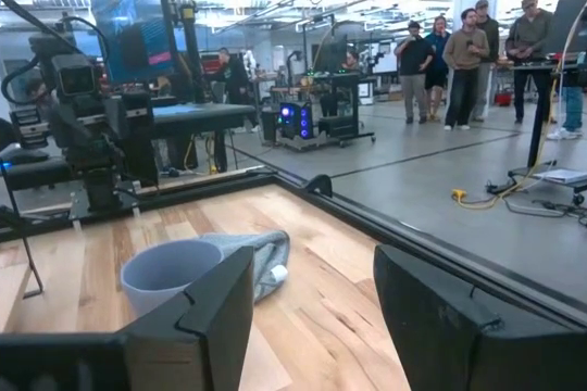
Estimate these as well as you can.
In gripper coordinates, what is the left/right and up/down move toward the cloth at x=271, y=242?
0.024m to the left, 0.185m down

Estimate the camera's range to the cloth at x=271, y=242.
0.510m

